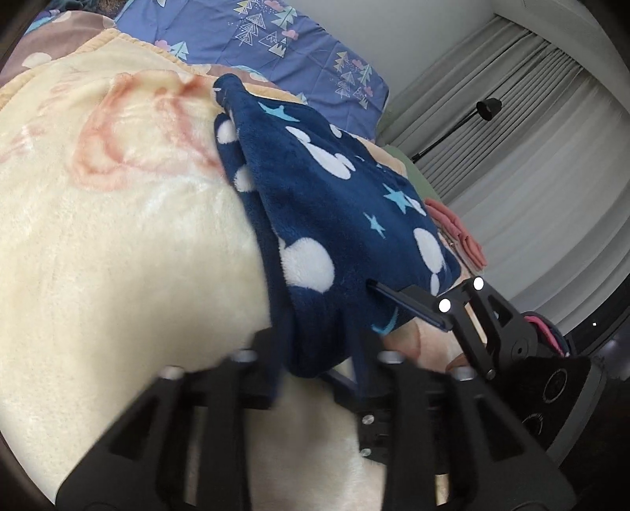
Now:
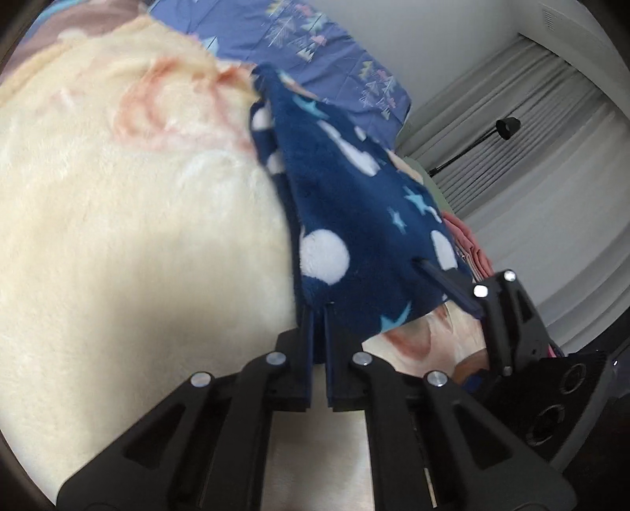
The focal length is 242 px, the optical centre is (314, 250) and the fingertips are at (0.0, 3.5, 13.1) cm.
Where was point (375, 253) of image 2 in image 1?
[358, 260]
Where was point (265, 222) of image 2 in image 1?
[233, 251]
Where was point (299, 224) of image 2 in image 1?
[276, 238]
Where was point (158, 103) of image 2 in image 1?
[115, 133]
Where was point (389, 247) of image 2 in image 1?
[371, 253]
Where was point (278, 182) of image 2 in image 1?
[246, 201]
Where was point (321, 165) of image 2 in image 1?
[292, 173]
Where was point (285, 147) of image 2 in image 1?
[253, 158]
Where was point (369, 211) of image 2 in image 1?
[347, 218]
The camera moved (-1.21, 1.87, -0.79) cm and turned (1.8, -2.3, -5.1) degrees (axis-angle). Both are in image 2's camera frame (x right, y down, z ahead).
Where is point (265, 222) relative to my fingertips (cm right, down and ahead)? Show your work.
Match in image 1: (233, 251)
Lens distortion: small
Without the rotation = (233, 251) rotated by (-1.8, 2.3, 5.1) degrees = (244, 252)
Shift in y = 252 - 222 = 30 px
Pixels from centre = 252 - 250 = 2 px
Depth = (focal length × move down - pixels from centre × move ahead) / shift = (242 × 1.87 - 2 × (-0.79)) / 30 = (452.54 - (-1.58)) / 30 = 454.12 / 30 = 15.1 cm
Right of the camera = (x - centre x) × depth / focal length = (265 - 314) × 15.1 / 242 = -3.1 cm
Down from the camera = (y - centre y) × depth / focal length = (222 - 250) × 15.1 / 242 = -1.7 cm
From the fingertips = (right, down, depth) - fingertips = (-3.1, -1.7, 15.1) - (0.0, 3.5, 13.1) = (-3.1, -5.2, 2.0) cm
Between the fingers? no
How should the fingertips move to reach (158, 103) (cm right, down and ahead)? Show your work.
Match in image 1: (115, 133)
Lens distortion: significant, but it mostly cancels in the depth
Without the rotation = (115, 133) rotated by (-1.8, 2.3, 5.1) degrees = (144, 130)
Shift in y = 130 - 103 = 27 px
Pixels from centre = 130 - 250 = -120 px
Depth = (focal length × move down - pixels from centre × move ahead) / shift = (242 × 1.87 - (-120) × (-0.79)) / 27 = (452.54 - 94.8) / 27 = 357.74 / 27 = 13.2 cm
Right of the camera ≈ -12.2 cm
Down from the camera ≈ -11.4 cm
From the fingertips = (right, down, depth) - fingertips = (-12.2, -11.4, 13.2) - (0.0, 3.5, 13.1) = (-12.2, -14.9, 0.1) cm
Between the fingers? no
